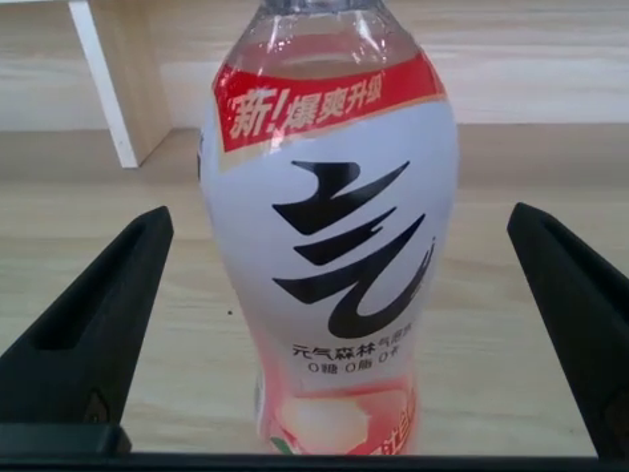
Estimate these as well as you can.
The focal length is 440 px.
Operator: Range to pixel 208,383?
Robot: Somewhere near 23.4 centimetres.
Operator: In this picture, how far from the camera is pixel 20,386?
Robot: I'd estimate 6.8 centimetres.
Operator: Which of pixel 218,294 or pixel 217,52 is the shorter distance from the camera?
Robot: pixel 218,294
